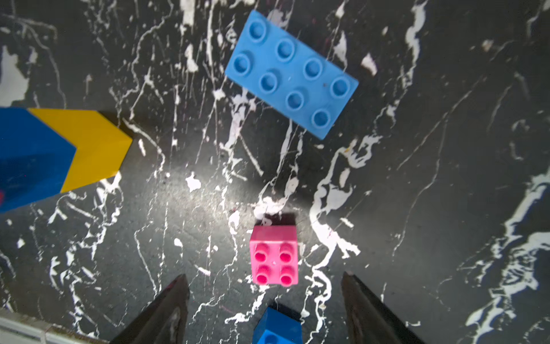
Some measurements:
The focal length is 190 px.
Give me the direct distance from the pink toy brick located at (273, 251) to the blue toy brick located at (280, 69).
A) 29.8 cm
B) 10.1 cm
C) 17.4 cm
B) 10.1 cm

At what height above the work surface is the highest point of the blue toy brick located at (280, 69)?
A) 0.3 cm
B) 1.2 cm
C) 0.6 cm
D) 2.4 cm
D) 2.4 cm

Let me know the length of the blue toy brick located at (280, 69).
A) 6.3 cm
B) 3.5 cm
A) 6.3 cm

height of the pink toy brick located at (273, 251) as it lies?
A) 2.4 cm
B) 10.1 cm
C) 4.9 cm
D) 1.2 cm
A) 2.4 cm

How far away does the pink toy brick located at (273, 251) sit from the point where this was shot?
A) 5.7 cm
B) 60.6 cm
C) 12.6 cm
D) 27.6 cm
C) 12.6 cm

